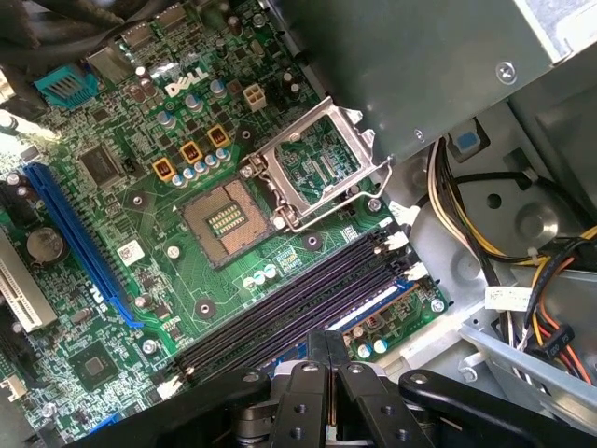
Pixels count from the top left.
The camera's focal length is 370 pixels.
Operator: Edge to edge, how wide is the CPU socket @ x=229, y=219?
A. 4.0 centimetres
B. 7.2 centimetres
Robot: A. 4.0 centimetres
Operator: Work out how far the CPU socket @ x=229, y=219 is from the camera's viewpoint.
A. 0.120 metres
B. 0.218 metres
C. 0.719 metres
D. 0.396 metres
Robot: B. 0.218 metres
